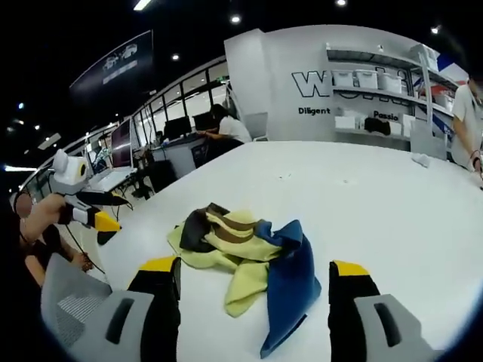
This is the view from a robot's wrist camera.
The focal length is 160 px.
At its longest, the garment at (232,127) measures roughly 0.42 meters.
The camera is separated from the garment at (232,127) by 2.03 meters.
